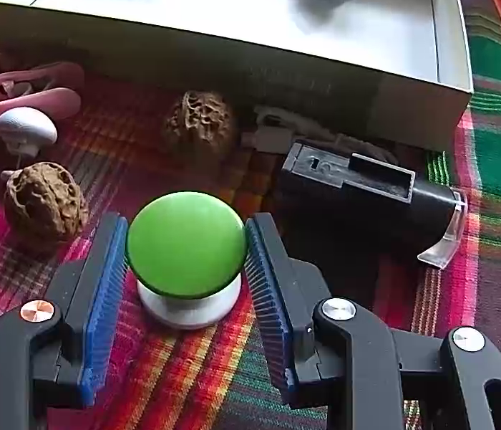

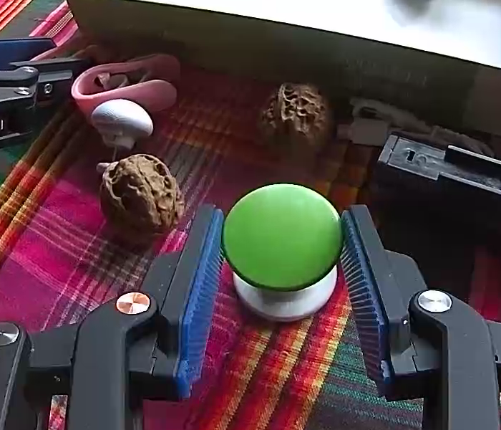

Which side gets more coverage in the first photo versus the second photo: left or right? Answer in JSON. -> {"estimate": "right"}
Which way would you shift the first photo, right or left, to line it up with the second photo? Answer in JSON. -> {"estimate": "right"}
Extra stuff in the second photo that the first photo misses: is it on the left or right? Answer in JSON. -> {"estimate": "left"}
